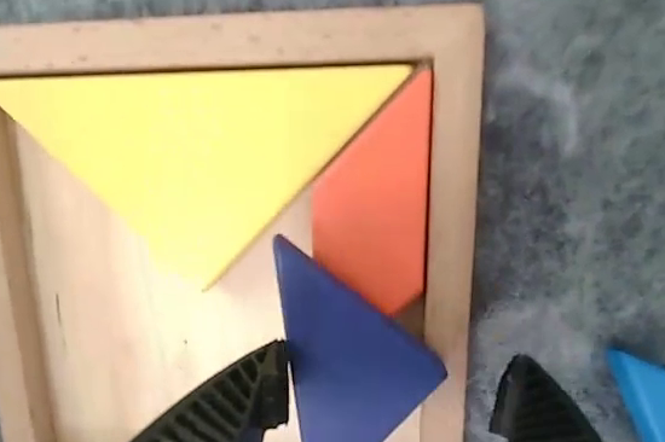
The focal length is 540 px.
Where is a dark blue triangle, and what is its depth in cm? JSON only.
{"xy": [348, 365], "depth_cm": 11.9}
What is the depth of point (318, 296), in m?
0.12
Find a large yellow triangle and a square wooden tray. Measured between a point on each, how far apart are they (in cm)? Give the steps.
Large yellow triangle: pixel (196, 141), depth ≈ 12.2 cm
Square wooden tray: pixel (6, 329), depth ≈ 13.9 cm
Gap in the image plane ≈ 6.8 cm
Depth gap = 13.9 − 12.2 = 1.7 cm
Distance = √(gap in the image plane² + depth gap²) = √(6.8² + 1.7²) = 7.0 cm
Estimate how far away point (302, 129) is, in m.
0.12
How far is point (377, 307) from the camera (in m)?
0.13
